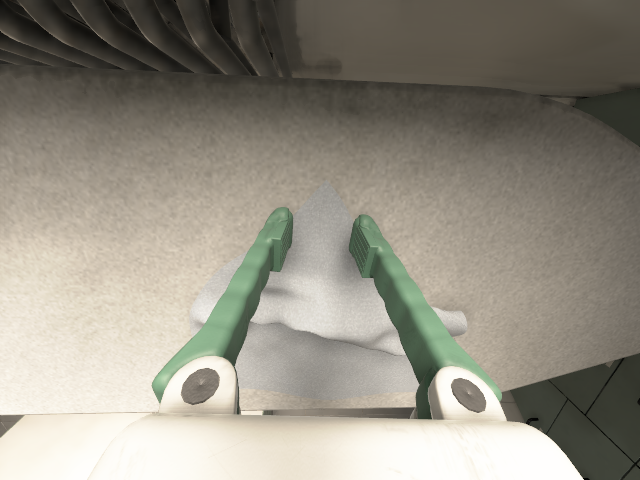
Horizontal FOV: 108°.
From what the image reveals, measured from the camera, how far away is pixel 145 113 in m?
0.176

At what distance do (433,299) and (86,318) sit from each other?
0.367m

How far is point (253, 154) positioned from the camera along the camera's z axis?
19.0 cm

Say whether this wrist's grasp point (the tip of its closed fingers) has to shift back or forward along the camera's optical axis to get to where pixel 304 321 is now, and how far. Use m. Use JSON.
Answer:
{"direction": "forward", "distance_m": 0.039}

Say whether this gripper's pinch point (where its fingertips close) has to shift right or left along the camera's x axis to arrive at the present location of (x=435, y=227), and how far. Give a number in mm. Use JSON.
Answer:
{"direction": "right", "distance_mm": 108}

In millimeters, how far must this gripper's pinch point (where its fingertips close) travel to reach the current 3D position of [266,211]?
61

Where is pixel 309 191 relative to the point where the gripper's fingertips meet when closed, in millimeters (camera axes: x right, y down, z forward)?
(-11, -36, 26)

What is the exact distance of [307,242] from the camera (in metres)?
0.219

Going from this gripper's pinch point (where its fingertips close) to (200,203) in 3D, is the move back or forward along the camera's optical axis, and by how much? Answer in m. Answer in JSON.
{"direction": "forward", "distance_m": 0.026}

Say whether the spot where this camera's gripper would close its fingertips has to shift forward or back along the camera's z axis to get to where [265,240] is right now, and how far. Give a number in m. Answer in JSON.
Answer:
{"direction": "back", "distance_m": 0.041}

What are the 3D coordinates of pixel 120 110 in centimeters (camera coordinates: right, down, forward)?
(-15.1, -9.8, 17.5)

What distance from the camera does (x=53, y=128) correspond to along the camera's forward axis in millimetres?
178

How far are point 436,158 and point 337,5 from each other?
371 millimetres

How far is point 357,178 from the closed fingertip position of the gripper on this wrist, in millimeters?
61

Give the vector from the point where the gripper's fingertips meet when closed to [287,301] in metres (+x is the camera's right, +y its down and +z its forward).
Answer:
(-0.033, 0.066, 0.048)

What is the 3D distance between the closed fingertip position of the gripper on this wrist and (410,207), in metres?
0.091

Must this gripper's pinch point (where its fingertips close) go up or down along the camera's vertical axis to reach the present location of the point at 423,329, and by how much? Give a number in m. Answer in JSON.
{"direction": "down", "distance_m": 0.042}

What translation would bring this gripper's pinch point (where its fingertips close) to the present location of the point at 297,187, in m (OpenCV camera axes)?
(-0.021, -0.039, 0.024)

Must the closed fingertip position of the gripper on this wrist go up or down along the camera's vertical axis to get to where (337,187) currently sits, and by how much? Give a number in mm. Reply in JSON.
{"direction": "up", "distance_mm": 39}

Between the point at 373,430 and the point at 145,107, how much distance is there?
0.237 m
